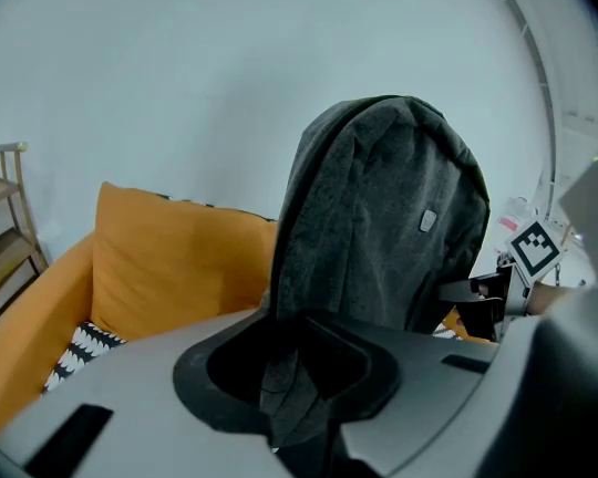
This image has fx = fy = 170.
Prompt: what is distance of the point at (x=182, y=132) to the camera
(Unit: m) A rough figure will do. Digits only.
Response: 0.32

Prompt: How much distance lies between the point at (x=182, y=132) and the point at (x=210, y=269), point to point, in m? A rough figure will do. Digits only.
Response: 0.36

Prompt: Work out how far the point at (x=156, y=104) is from the camera's viewpoint. (Unit: m) A rough figure will do. Digits only.
Response: 0.26

Prompt: From the camera, how far is the point at (x=156, y=227), in m? A rough figure will do. Digits only.
Response: 0.29

